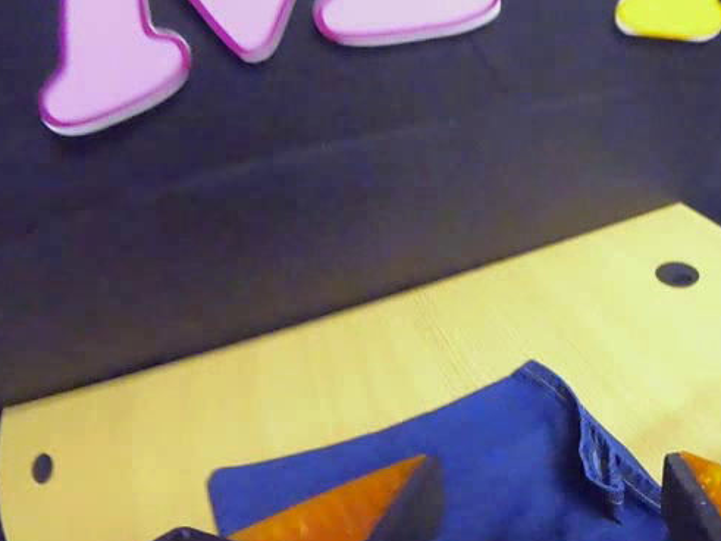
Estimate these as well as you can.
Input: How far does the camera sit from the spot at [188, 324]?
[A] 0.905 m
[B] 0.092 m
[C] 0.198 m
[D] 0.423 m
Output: D
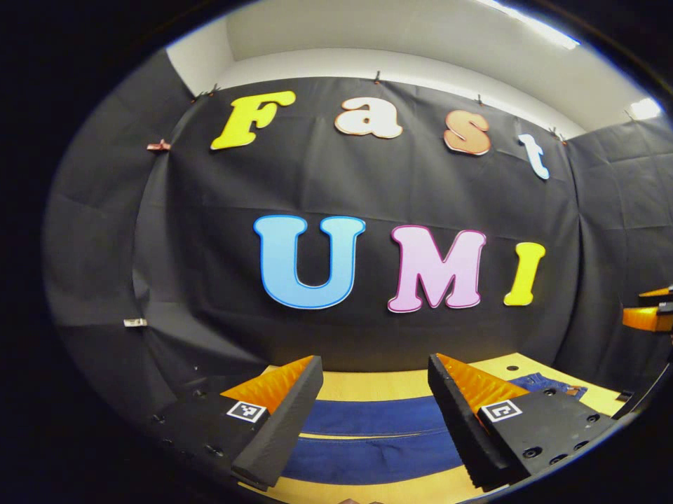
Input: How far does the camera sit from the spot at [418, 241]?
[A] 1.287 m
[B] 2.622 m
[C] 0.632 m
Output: C
